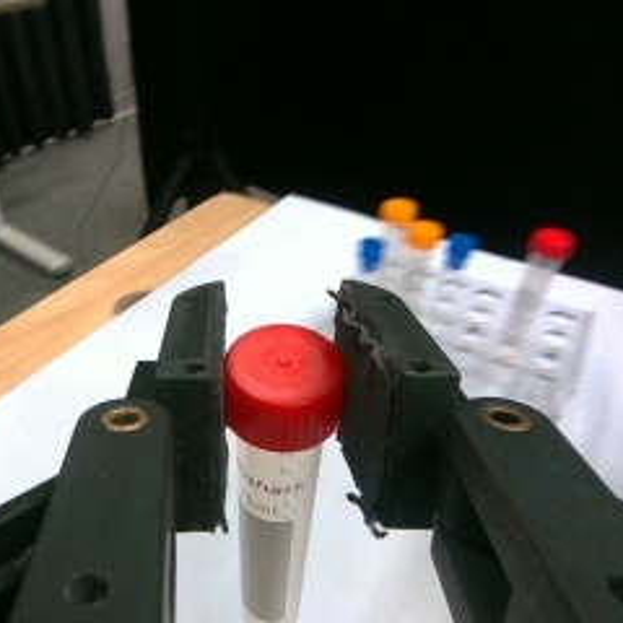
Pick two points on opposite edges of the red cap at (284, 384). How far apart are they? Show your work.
True size ≈ 2.2 cm
Opposite edges: (284, 325), (284, 450)
Size in the image = 450 - 325 = 125 px
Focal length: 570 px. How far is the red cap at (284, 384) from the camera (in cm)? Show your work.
Distance = focal length × true size / size in the image = 570 × 2.2 / 125 = 10.0 cm
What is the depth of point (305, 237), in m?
0.599
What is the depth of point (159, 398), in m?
0.077
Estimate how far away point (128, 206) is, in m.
2.027
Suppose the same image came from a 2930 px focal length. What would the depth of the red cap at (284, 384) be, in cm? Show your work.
Distance = focal length × true size / size in the image = 2930 × 2.2 / 125 = 51.6 cm
